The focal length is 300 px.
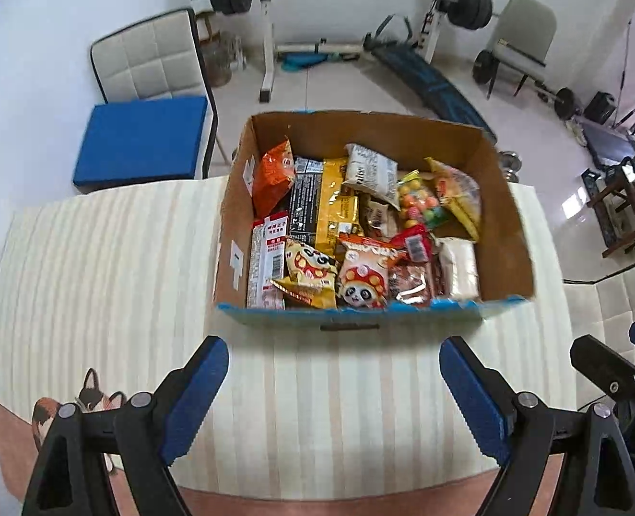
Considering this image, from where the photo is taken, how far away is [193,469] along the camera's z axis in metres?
0.28

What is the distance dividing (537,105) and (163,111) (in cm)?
254.9

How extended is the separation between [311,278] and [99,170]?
30.72 inches

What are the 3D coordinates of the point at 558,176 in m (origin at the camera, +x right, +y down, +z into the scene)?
(1.536, -0.522, 1.361)

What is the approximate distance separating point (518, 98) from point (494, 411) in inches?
99.64

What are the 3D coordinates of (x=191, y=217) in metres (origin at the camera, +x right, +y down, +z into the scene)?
(-0.191, -0.060, 0.413)

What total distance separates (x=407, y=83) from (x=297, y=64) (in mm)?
732

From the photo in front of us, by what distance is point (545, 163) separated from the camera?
139.4cm

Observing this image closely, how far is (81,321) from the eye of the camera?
350mm

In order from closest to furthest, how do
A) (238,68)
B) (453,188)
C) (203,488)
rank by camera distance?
1. (203,488)
2. (453,188)
3. (238,68)

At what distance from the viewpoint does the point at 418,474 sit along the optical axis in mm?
280

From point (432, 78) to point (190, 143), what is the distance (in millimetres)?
1362

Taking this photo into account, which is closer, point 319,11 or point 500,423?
point 500,423

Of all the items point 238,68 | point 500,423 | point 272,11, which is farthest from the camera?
point 238,68

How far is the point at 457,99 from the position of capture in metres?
1.33

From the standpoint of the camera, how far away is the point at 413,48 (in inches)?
59.98

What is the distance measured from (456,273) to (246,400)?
30.0 centimetres

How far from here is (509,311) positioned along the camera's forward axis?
35.8 cm

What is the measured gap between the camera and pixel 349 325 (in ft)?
1.13

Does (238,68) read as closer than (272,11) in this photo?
No

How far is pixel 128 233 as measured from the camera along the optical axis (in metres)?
0.40

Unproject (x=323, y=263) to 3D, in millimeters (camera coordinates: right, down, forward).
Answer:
(7, 6, 331)

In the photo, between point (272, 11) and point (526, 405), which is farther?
point (272, 11)
